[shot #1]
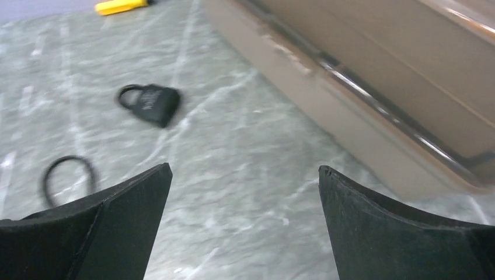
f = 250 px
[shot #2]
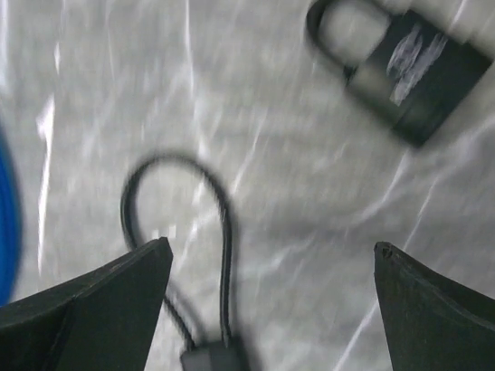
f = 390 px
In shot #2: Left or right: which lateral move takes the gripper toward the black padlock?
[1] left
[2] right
2
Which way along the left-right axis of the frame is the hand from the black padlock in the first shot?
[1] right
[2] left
1
